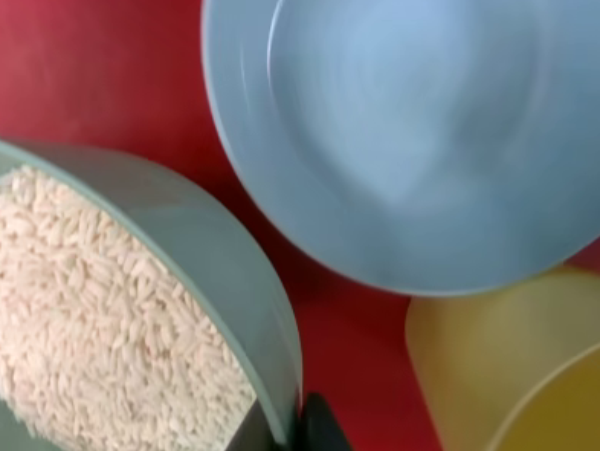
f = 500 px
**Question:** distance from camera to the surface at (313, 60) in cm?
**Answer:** 15.5cm

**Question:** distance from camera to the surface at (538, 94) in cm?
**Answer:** 16.3cm

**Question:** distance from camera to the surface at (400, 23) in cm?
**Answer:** 15.4cm

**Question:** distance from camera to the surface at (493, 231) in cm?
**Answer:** 14.3cm

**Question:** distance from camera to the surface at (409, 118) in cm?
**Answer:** 16.1cm

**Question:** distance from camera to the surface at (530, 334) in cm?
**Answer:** 10.6cm

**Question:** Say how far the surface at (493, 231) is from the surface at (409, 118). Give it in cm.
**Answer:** 4.5cm

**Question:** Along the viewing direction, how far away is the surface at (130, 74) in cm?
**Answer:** 15.1cm

